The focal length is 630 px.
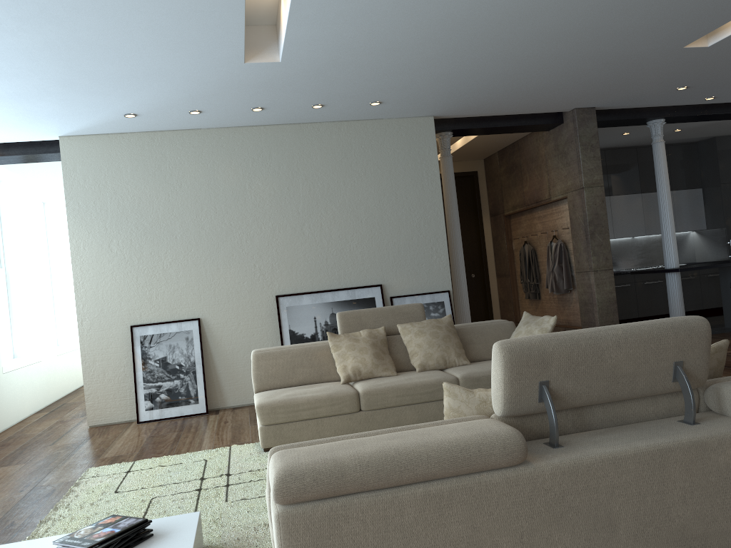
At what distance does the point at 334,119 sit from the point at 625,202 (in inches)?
238

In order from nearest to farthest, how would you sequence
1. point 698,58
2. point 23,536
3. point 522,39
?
point 23,536 < point 522,39 < point 698,58

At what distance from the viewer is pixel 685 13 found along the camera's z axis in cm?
491

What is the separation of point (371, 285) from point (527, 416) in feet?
16.2

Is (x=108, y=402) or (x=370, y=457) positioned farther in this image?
(x=108, y=402)

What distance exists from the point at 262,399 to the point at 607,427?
3025mm

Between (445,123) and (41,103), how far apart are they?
4.34m

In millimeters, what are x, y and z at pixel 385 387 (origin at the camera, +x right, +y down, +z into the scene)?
(155, 867, 4818)

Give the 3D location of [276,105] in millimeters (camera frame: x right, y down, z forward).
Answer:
(-875, -1654, 6229)

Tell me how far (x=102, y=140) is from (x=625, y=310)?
8027 millimetres

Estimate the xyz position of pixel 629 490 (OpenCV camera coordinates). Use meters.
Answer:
(0.80, 0.66, 1.93)

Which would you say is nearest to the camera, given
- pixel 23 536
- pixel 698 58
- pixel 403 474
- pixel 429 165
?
pixel 403 474

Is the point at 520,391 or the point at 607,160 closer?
the point at 520,391

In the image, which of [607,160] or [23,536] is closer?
[23,536]

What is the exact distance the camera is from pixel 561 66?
591cm

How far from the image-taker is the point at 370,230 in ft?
23.2

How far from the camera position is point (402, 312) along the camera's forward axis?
18.3ft

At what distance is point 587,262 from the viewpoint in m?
7.70

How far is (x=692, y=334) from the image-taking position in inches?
85.3

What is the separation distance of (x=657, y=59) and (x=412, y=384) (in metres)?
3.94

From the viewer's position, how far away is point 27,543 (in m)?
2.81

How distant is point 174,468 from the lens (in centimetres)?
445

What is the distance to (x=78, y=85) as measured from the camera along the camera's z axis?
5.10m
